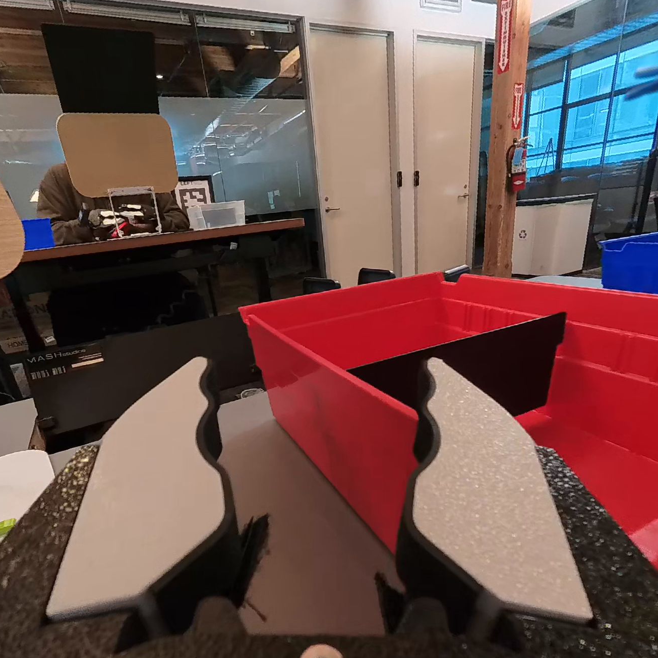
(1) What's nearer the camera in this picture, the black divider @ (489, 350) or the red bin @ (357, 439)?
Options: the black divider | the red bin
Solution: the red bin
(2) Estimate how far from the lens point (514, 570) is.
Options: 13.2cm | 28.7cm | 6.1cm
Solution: 6.1cm
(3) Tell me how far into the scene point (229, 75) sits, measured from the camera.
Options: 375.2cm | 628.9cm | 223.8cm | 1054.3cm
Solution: 375.2cm
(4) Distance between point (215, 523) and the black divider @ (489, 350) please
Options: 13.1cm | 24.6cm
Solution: 24.6cm
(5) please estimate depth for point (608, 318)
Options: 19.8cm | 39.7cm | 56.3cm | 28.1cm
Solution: 28.1cm
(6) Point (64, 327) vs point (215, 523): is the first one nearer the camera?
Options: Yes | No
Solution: No
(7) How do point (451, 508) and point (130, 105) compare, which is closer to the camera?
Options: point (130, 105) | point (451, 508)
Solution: point (451, 508)
